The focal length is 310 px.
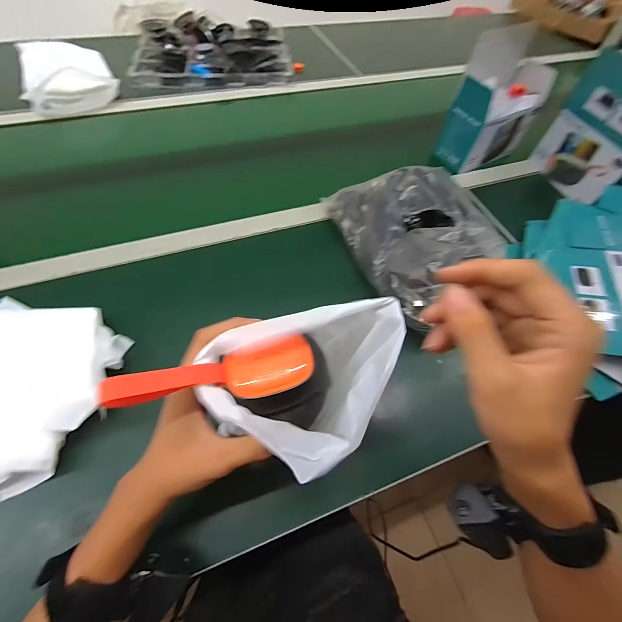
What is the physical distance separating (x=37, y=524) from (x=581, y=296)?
692 millimetres

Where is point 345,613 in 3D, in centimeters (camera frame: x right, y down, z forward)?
(4.1, 36.2, 36.5)

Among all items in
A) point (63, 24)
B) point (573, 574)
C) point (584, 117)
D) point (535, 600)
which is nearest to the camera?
point (573, 574)

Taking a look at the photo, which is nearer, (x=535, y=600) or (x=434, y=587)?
(x=535, y=600)

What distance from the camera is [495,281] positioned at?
0.603 ft

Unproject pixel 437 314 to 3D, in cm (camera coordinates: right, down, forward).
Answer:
(8.3, 0.2, 20.2)

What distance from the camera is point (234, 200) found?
2.619ft

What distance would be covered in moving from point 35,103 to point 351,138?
0.69 meters

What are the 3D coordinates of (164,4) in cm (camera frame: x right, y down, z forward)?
(-76.7, -160.5, 160.1)

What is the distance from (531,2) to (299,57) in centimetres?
115.3

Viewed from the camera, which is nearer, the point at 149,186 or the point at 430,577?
the point at 149,186

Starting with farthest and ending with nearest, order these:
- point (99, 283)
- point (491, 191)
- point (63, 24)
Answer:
point (63, 24), point (491, 191), point (99, 283)

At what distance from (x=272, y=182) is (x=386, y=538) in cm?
101.8

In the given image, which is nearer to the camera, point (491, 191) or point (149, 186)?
point (149, 186)

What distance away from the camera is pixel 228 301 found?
469 mm

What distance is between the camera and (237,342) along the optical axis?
0.683 ft

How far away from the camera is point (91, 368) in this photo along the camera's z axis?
32.8 cm

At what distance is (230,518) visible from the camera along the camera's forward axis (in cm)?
38.0

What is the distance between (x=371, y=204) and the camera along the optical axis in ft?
1.51

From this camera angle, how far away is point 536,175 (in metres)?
0.66

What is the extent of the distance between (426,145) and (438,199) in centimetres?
34.7

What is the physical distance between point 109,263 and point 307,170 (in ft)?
1.82

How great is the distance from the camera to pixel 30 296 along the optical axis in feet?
1.35
